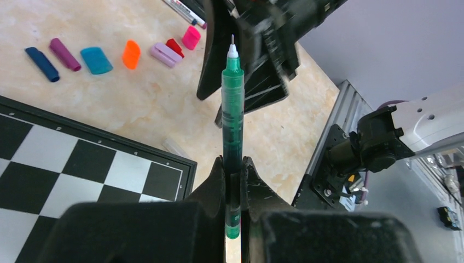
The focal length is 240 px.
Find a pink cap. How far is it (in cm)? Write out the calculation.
Position in the image: (190, 38)
Edge pixels: (185, 46), (196, 29)
Size in the image = sqrt((196 - 185)^2 + (46 - 29)^2) = 20 px
Real size ≈ 3.4 cm
Depth = focal length * real size / size in the image = 240 * 3.4 / 20 = 40.8 cm
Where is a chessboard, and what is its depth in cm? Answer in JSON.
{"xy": [70, 164], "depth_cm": 21.2}
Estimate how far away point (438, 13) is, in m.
0.52
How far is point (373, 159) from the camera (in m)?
0.39
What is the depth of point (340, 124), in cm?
57.3
